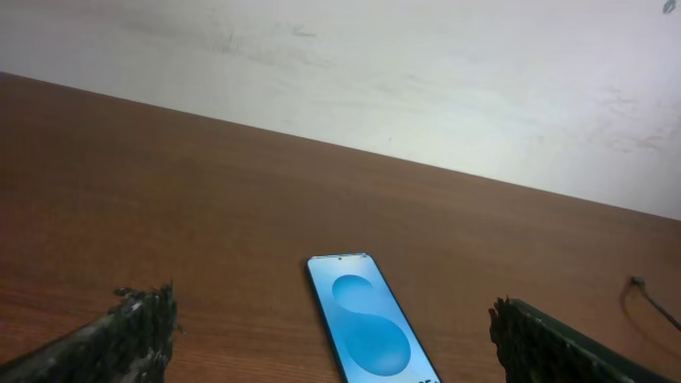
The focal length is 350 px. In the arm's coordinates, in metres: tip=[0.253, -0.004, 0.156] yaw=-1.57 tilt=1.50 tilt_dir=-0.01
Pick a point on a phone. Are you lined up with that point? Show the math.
Phone: pixel (381, 356)
Spot straight below the gripper: below the image
Error right in the image ≈ 0.069 m
Error up in the image ≈ 0.106 m
Image right, in the arm's axes = (cos(yaw), sin(yaw)) = (cos(-1.57), sin(-1.57)) = (0.001, -1.000)
Image up, in the arm's axes = (-sin(yaw), cos(yaw)) = (1.000, 0.001)
Move = error right × image right + error up × image up = 0.069 × (0.001, -1.000) + 0.106 × (1.000, 0.001) = (0.106, -0.069) m
Goal = tip + move = (0.253, -0.004) + (0.106, -0.069) = (0.359, -0.073) m
Distance to move = √(0.106² + (-0.069)²) = 0.126 m
Lined up (within 0.02 m)? 0.126 ≥ 0.02, so no
